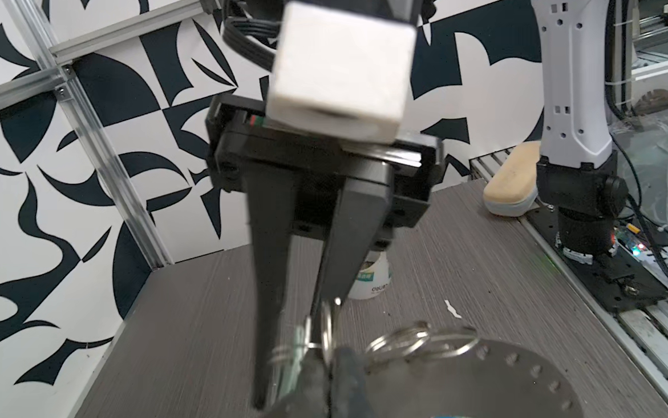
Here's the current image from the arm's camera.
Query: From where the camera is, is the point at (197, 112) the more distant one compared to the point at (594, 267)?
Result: yes
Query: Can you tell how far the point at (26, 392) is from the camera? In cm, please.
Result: approx. 56.0 cm
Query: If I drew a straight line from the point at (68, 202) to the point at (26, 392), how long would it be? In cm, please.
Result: approx. 27.9 cm
